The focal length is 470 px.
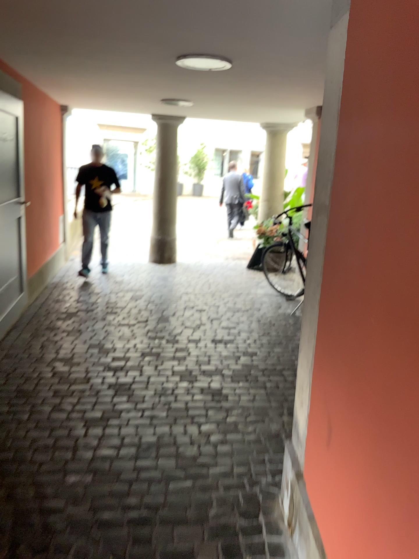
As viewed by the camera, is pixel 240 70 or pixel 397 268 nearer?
pixel 397 268

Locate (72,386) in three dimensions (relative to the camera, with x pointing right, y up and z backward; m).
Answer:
(-0.86, -0.71, -2.95)

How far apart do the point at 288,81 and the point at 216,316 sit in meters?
2.18

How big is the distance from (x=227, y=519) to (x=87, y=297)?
336 centimetres

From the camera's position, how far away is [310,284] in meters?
1.77

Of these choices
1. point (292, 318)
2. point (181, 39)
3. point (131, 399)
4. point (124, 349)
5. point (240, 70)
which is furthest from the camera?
point (292, 318)

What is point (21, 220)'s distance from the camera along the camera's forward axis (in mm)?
3947

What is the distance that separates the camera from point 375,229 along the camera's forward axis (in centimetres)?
108

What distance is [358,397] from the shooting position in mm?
1147

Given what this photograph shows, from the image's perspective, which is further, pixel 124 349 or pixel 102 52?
pixel 124 349

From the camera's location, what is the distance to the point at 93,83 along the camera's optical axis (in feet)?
14.0

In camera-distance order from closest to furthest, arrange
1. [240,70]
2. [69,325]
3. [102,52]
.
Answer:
[102,52] → [240,70] → [69,325]

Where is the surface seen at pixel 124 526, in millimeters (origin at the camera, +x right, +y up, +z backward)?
(-324, -973, -1803)

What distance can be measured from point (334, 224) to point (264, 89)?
2.88 metres

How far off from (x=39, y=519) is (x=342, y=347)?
1.37 metres

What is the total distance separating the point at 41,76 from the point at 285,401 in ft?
11.2

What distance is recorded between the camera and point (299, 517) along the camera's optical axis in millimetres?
1793

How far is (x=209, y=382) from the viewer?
314 cm

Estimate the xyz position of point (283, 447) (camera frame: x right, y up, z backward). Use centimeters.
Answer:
(33, -77, -207)

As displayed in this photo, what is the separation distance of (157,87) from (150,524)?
11.8 feet

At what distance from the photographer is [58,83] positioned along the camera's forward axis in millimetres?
4406

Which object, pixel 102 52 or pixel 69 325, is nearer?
pixel 102 52

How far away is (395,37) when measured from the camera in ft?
3.26
